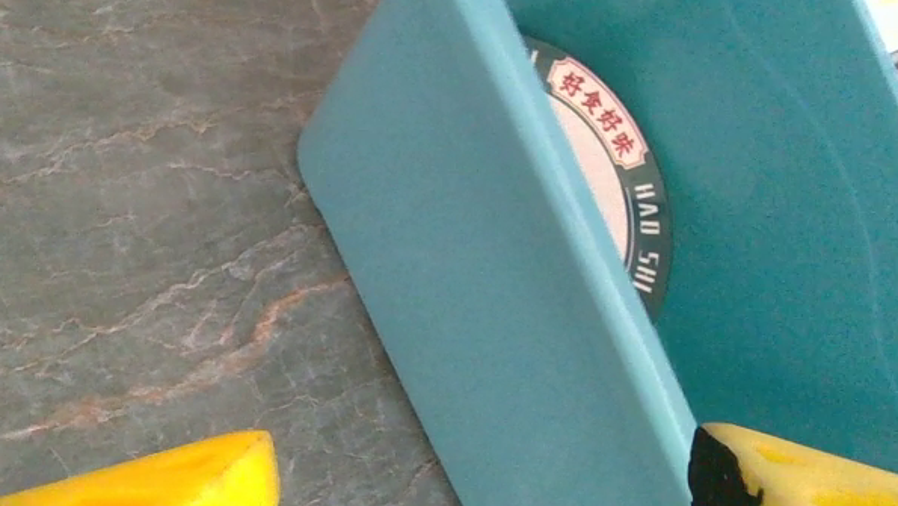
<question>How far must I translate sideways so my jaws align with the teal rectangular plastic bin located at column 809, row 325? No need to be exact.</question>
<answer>Right 18 centimeters</answer>
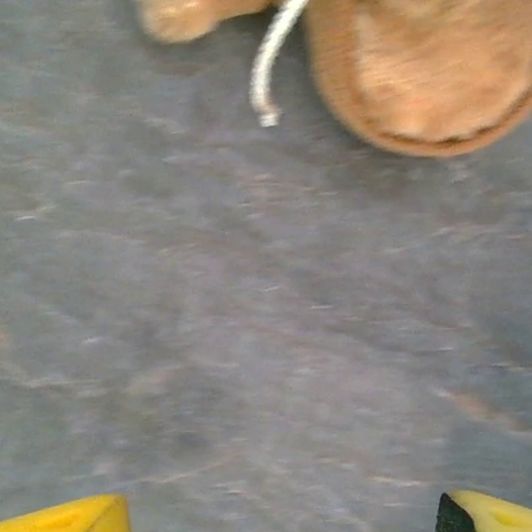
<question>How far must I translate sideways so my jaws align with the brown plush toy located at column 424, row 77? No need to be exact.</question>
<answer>Right 6 centimeters</answer>
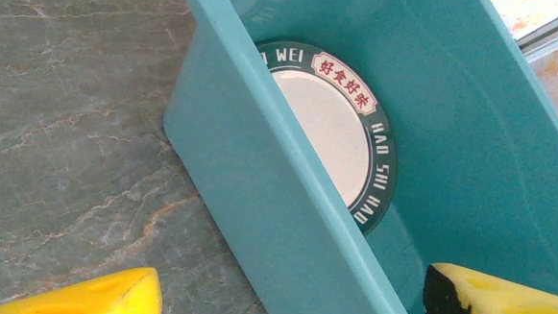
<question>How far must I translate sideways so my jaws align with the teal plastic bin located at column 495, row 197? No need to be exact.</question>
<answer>Right 18 centimeters</answer>
